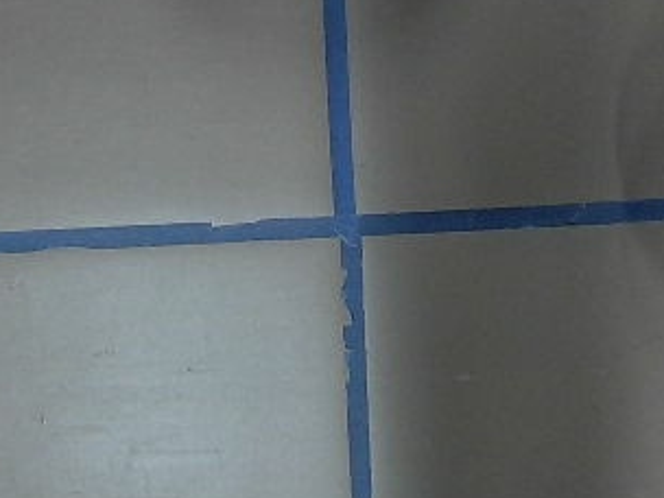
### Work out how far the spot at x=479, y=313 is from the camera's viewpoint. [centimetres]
47.1 cm

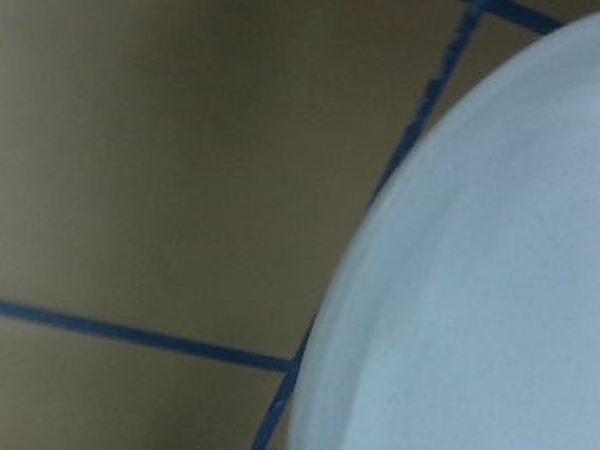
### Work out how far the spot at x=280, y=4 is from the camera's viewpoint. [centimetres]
39.1 cm

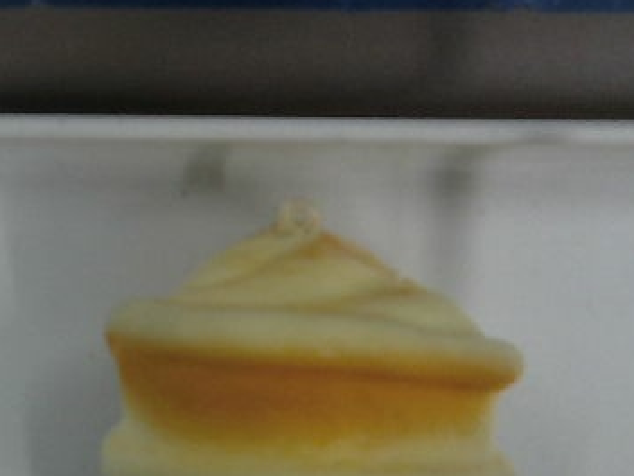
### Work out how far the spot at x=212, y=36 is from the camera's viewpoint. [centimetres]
13.4 cm

